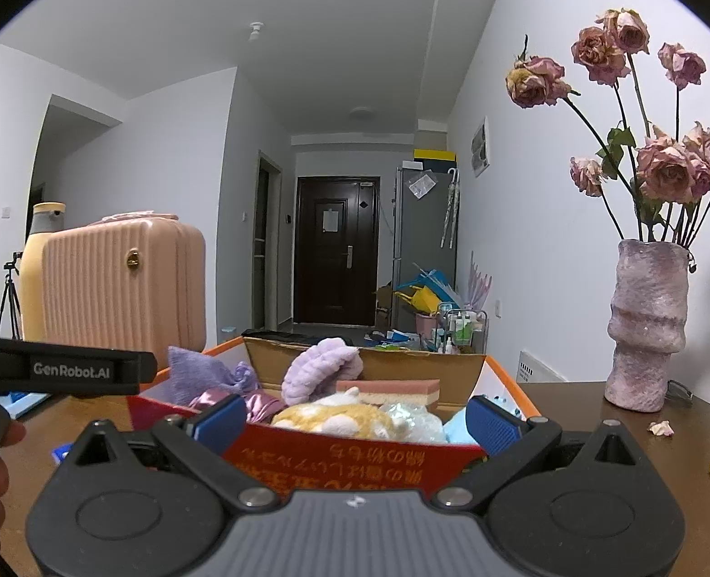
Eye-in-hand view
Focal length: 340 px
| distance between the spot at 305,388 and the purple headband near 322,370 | 0.03 meters |
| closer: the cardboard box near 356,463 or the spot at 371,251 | The cardboard box near 356,463 |
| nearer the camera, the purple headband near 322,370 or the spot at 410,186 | The purple headband near 322,370 |
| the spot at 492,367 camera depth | 0.36 meters |
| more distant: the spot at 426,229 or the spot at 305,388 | The spot at 426,229 |
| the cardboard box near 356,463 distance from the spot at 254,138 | 3.57 meters |
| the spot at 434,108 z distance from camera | 3.10 meters |
